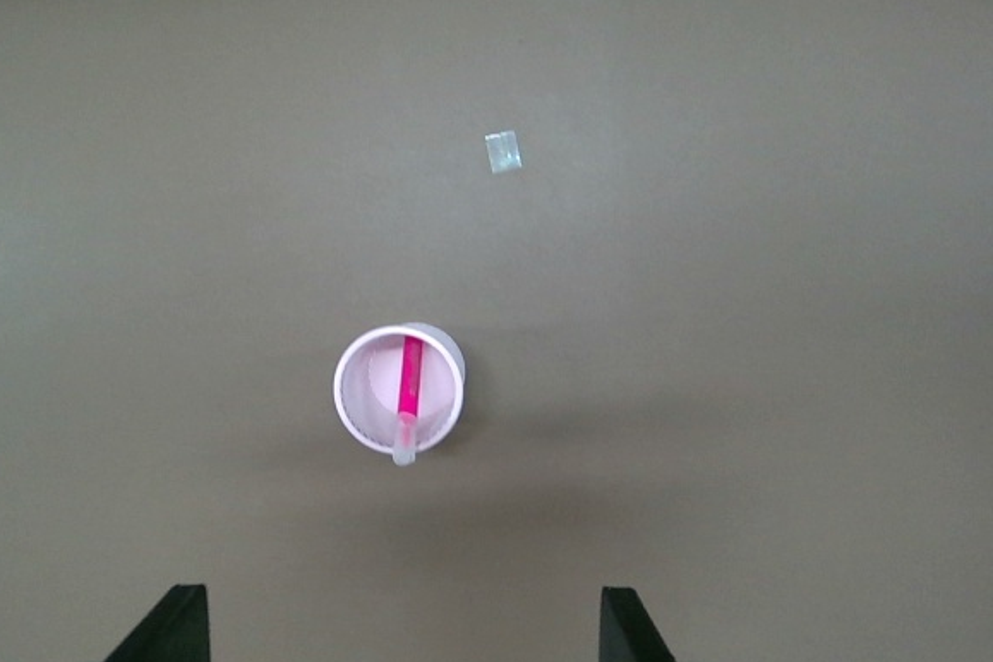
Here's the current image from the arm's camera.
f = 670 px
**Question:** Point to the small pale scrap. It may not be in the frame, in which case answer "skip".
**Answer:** (505, 151)

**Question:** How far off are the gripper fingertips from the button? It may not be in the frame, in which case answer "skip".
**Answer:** skip

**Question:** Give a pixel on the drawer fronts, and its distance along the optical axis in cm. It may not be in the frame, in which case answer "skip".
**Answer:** skip

